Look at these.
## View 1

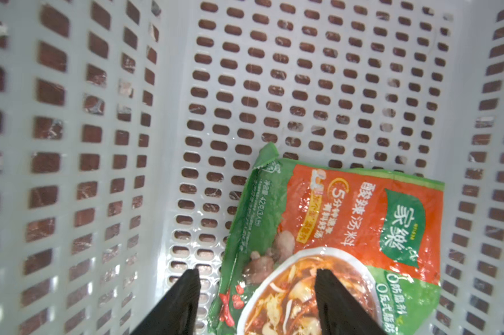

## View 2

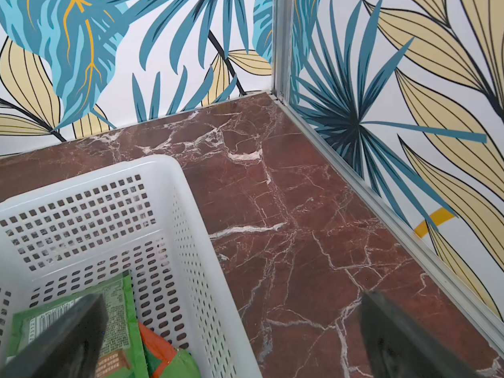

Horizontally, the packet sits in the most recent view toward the left.
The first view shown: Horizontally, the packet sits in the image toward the right.
